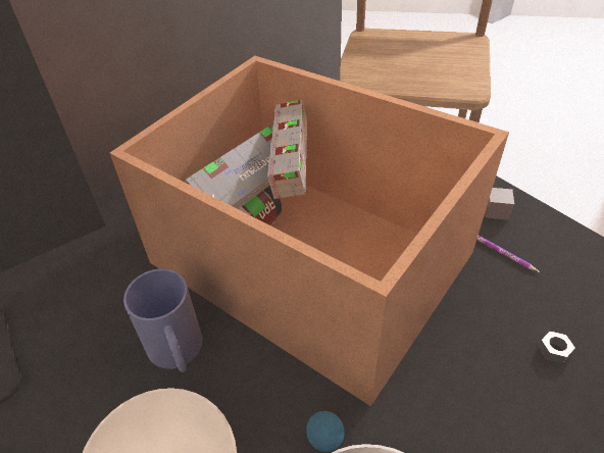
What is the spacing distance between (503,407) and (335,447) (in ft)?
0.688

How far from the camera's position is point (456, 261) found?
71.1cm

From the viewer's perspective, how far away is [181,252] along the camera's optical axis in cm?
69.8

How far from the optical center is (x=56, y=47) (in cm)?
72.8

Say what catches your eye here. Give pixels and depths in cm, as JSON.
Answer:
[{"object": "nut", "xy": [560, 343], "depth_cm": 67.8}, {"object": "pen", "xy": [506, 253], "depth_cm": 78.4}, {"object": "cube", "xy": [500, 204], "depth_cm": 82.3}, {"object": "box", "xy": [288, 150], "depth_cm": 67.2}]

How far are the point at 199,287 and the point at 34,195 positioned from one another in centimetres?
26.0

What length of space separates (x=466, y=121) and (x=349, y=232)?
0.257 metres

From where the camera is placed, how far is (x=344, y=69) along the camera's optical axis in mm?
1561

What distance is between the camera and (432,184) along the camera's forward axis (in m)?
0.744

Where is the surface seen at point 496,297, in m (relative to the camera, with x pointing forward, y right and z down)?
(0.739, 0.269, 0.098)

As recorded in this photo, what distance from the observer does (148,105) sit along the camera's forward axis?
34.72 inches

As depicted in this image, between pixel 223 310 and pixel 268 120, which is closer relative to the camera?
pixel 223 310

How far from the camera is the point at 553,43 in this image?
2.555 m

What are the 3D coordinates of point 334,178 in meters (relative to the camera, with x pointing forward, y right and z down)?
(0.859, 0.053, -0.081)

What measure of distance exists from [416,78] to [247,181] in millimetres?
980

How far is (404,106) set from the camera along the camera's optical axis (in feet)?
2.261

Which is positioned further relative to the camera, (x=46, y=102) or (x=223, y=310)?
(x=223, y=310)
